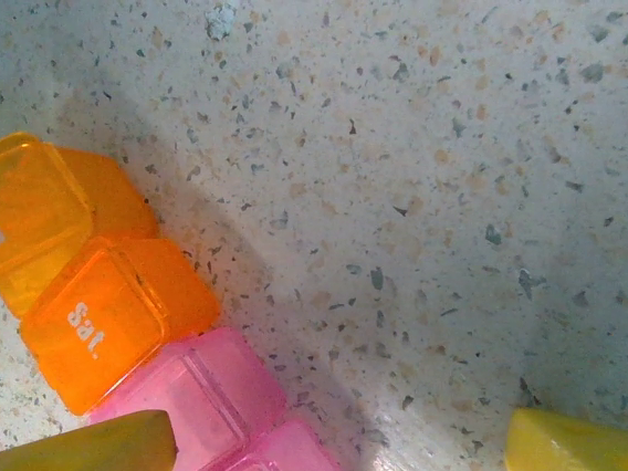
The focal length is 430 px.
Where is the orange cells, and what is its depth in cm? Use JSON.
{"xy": [98, 315], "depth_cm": 9.5}
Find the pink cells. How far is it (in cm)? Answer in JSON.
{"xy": [231, 431], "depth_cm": 9.1}
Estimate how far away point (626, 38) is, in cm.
7.9
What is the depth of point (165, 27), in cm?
10.9
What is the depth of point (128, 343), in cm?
9.4
